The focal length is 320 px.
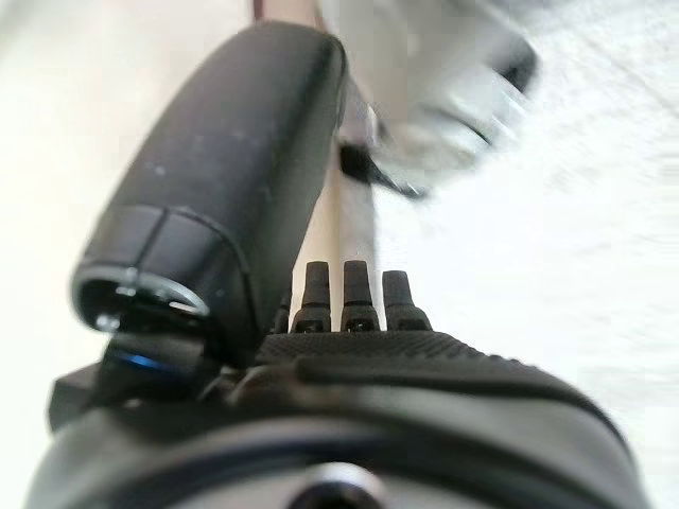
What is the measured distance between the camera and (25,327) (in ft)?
0.970

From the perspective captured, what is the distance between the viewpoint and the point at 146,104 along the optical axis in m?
0.328

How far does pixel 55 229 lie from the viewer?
0.297 metres

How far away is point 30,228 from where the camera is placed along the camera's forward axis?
11.53 inches

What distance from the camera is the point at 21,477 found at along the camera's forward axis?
11.96 inches

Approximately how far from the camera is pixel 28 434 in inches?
11.84

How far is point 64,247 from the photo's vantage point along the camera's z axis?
299 mm

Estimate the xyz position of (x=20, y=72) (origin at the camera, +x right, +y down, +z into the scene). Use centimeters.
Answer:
(-26.6, -16.4, 28.6)

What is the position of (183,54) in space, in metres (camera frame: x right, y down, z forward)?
(-0.143, -0.216, 0.350)

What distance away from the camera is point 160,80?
0.335m

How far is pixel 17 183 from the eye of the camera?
0.289 metres
